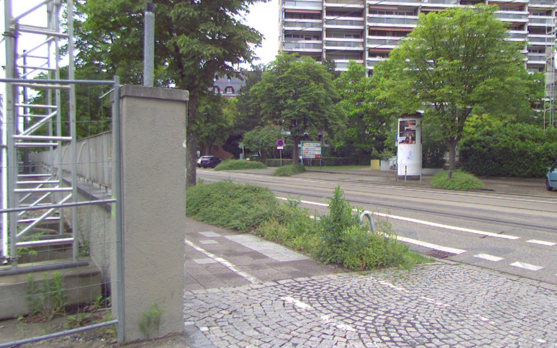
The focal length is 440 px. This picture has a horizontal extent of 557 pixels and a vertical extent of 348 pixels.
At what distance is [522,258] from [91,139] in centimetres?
689

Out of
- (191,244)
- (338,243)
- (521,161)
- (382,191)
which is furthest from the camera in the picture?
(521,161)

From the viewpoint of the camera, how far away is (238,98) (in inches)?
2586

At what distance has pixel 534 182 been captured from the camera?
74.3 feet

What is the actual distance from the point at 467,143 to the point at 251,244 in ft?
85.2

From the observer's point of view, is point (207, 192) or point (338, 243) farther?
point (207, 192)

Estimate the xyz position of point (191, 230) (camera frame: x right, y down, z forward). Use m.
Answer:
(-1.75, 1.11, 9.09)

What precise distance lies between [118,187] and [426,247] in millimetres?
6188

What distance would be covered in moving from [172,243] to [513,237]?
6574 mm

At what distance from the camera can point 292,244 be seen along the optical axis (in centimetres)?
785

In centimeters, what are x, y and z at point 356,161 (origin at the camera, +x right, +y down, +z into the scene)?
(936, -142, 5171)

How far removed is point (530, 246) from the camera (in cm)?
775

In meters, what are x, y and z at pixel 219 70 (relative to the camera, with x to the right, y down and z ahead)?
(-1.95, -3.34, 14.87)

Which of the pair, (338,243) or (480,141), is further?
(480,141)

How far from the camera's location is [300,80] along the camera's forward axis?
128ft

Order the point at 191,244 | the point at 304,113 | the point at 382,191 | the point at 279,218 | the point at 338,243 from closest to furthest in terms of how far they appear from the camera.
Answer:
the point at 338,243
the point at 191,244
the point at 279,218
the point at 382,191
the point at 304,113

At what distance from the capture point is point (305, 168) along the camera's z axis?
134 ft

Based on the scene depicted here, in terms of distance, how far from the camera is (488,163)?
91.5 feet

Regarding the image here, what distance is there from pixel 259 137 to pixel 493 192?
40996mm

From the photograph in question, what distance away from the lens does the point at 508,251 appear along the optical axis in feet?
24.2

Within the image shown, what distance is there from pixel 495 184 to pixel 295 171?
18.7m

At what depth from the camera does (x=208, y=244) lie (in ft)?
26.0

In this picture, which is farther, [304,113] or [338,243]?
[304,113]
